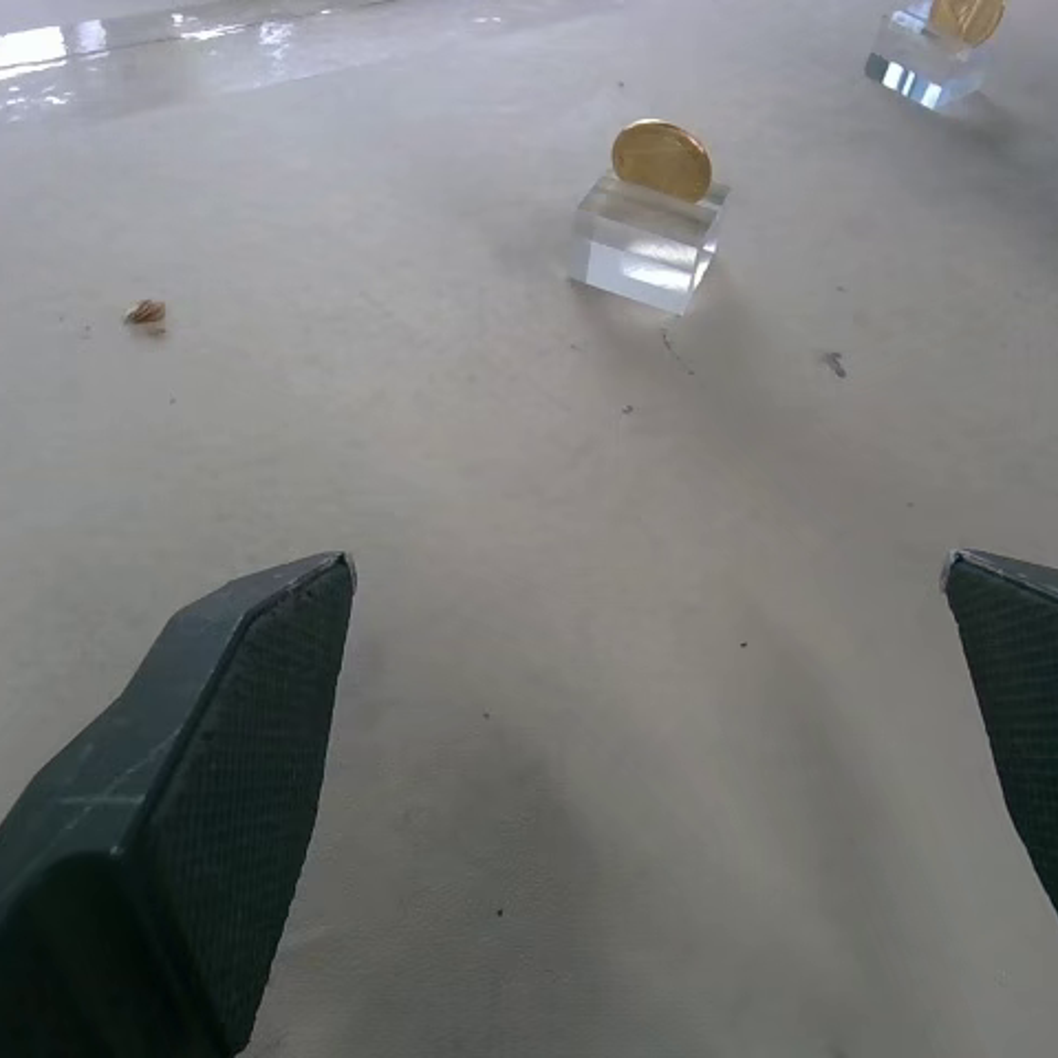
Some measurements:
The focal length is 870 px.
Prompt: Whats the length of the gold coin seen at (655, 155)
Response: 2.4 cm.

